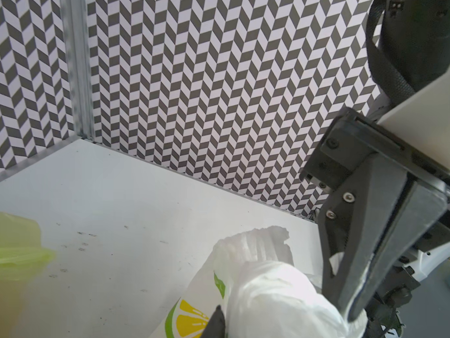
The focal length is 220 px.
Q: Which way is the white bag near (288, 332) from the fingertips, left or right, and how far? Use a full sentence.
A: Relative to the jaws, the side-to-side position of the white bag near (288, 332) is 1.3 centimetres to the right.
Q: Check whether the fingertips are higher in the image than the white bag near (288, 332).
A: Yes.
